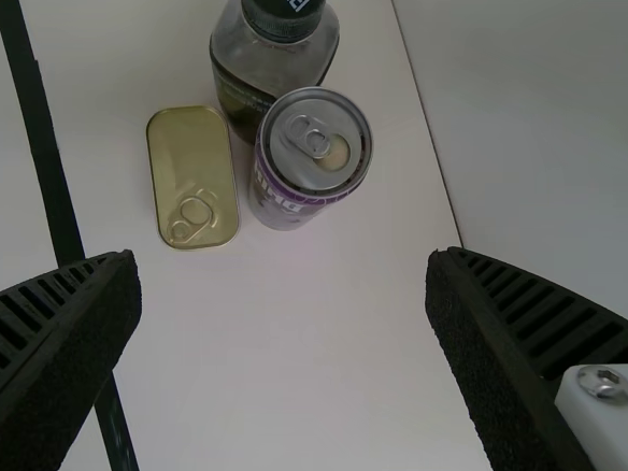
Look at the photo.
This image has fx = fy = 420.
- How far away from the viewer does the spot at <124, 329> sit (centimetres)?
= 10.5
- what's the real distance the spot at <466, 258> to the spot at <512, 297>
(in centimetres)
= 1.8
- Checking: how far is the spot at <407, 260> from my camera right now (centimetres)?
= 36.2
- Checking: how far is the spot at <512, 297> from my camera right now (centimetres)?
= 8.9
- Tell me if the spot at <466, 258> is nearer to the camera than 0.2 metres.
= Yes.
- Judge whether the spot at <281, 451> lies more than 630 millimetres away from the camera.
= No.
